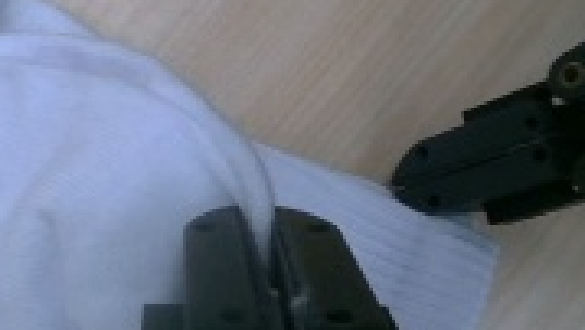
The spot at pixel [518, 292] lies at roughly 19.6 cm from the camera.
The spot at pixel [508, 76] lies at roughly 20.4 cm from the camera.
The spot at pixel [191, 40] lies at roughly 17.8 cm from the camera.
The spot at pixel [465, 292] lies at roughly 18.2 cm from the camera.
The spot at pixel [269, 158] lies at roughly 17.4 cm from the camera.
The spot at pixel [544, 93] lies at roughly 15.9 cm from the camera.
